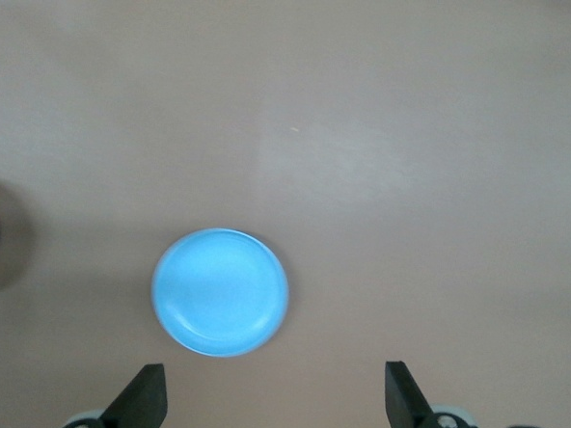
<question>Tell me whether the blue plate at pixel (219, 283) sits left of the fingers. Return a boolean.</question>
<answer>true</answer>
<question>Is the gripper going to be short of the blue plate at pixel (219, 283) even after moving 62 centimetres in the direction it points? Return a boolean.</question>
<answer>false</answer>
